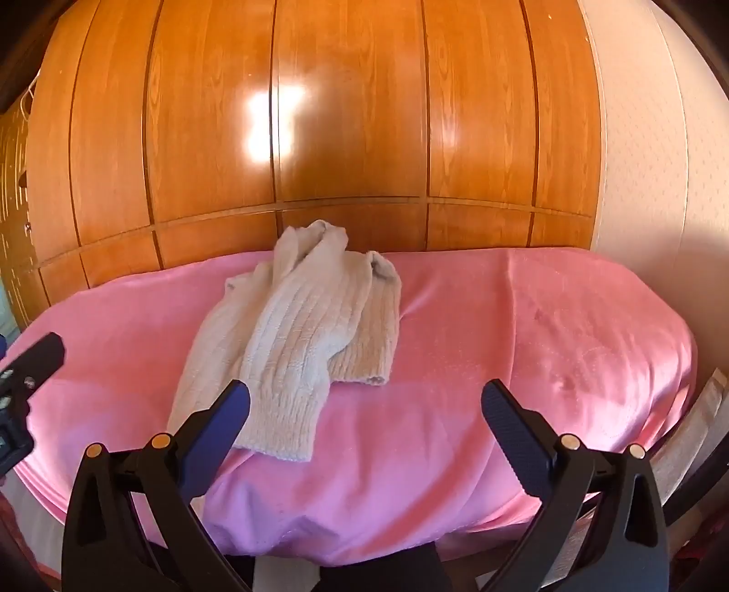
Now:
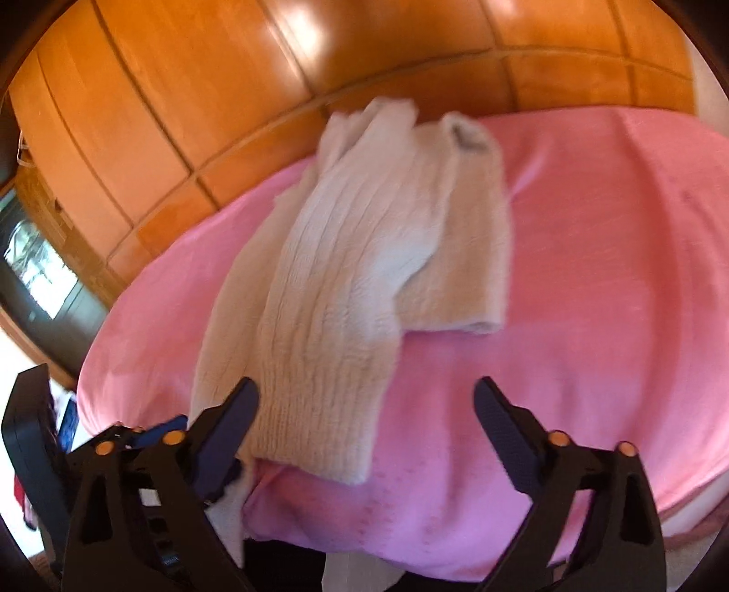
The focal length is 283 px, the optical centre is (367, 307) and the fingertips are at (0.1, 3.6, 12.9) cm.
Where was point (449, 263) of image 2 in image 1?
[358, 349]
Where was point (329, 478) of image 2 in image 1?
[287, 457]
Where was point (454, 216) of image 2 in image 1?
[363, 324]
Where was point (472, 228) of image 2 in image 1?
[374, 332]
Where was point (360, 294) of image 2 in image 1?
[311, 355]
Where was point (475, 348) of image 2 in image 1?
[371, 393]
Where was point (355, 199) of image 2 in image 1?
[306, 300]
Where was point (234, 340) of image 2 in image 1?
[210, 372]
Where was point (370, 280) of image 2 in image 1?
[316, 349]
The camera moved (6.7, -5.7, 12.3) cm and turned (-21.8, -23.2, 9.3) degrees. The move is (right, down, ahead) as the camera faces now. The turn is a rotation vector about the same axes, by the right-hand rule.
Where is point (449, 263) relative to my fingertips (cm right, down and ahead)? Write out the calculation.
Match in image 1: (358, 349)
Lens distortion: too large to triangulate
Depth by eye ≈ 19.9 cm
Right of the camera ≈ 6.0 cm
Down from the camera ≈ -3.2 cm
From the fingertips = (right, down, depth) - fingertips = (6.0, -3.2, 19.9) - (0.1, 3.6, 12.9) = (5.9, -6.8, 7.0) cm
Between the fingers? no
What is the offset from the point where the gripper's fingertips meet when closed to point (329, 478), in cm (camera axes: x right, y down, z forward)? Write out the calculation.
Match in image 1: (287, 457)
Lens distortion: significant, but it mostly cancels in the depth
Corrected for the turn = (287, 457) rotated by (21.8, 23.2, -9.3) degrees = (421, 336)
Disparity in y = 336 - 478 = -142 px
Pixels from centre = 336 - 307 = 29 px
Depth = (focal length · move down - pixels from centre · move ahead) / disparity = (283 · (-5.7) - 29 · 12.3) / (-142) = (-1613.1 - 356.7) / (-142) = -1969.8 / (-142) = 13.9 cm
Right of the camera ≈ -2.1 cm
Down from the camera ≈ 9.7 cm
From the fingertips = (right, down, depth) - fingertips = (-2.1, 9.7, 13.9) - (0.1, 3.6, 12.9) = (-2.2, 6.1, 1.0) cm
Between the fingers? no
